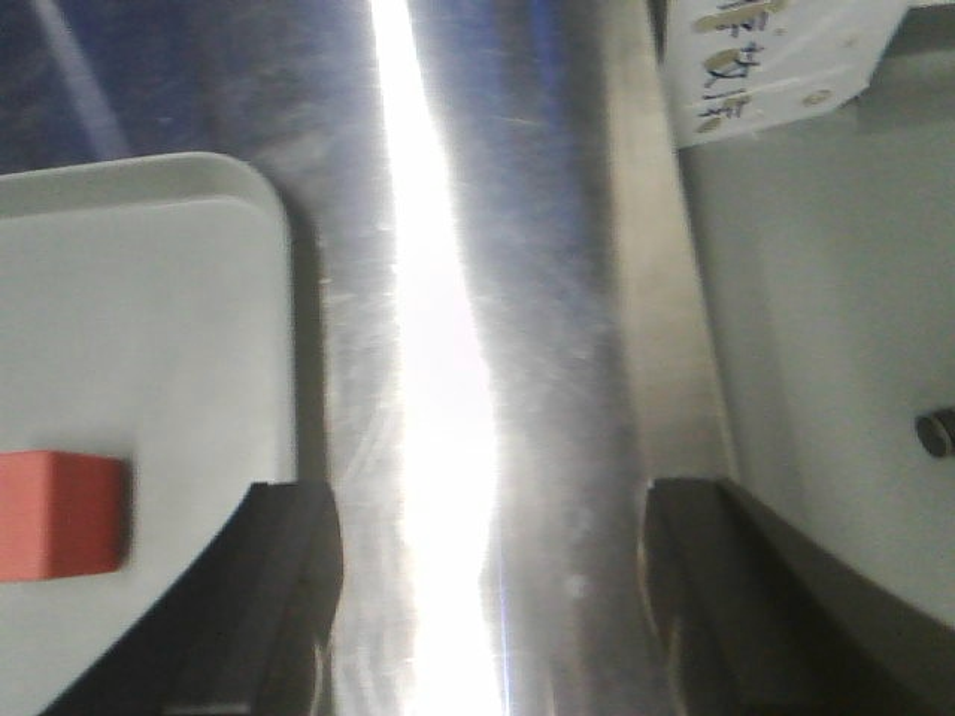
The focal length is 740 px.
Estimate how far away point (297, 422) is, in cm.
24.1
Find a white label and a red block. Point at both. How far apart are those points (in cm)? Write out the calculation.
White label: at (776, 61), depth ≈ 98.1 cm
Red block: at (58, 515), depth ≈ 21.1 cm
Offset in the image plane ≈ 65.3 cm
Depth offset = 98.1 - 21.1 = 77.0 cm
Straight-line distance = sqrt(offset in the image plane^2 + depth offset^2) = sqrt(65.3^2 + 77.0^2) = 101.0 cm
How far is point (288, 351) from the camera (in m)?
0.232
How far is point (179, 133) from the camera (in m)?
0.279
